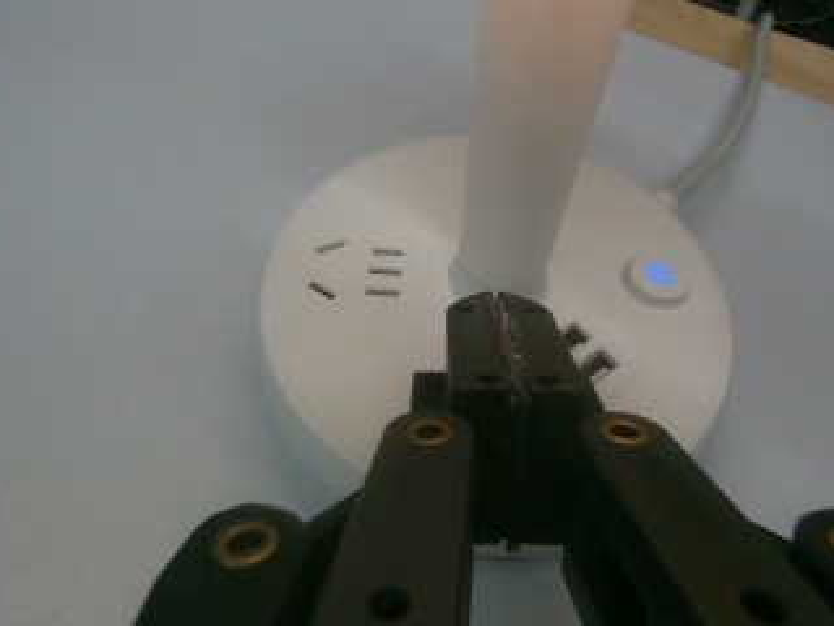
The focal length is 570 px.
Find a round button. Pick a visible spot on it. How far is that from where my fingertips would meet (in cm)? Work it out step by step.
Where the fingertips would meet: at (481, 345), depth ≈ 11.2 cm
Round button: at (655, 280), depth ≈ 14.0 cm
Ahead = object depth - fingertip depth = 14.0 - 11.2 = 2.8 cm
Right of the fingertips ≈ 4.5 cm
Down from the fingertips ≈ -1.4 cm
Total distance = sqrt(ahead^2 + right^2 + down^2) = sqrt(2.8^2 + 4.5^2 + (-1.4)^2) = 5.5 cm
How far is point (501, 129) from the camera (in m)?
0.10
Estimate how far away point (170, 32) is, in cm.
25.1
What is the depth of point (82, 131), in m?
0.21
